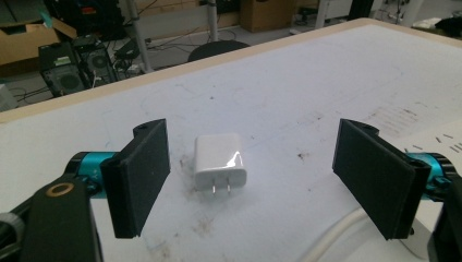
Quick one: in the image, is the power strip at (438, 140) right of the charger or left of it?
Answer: right
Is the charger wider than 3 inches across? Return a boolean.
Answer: false
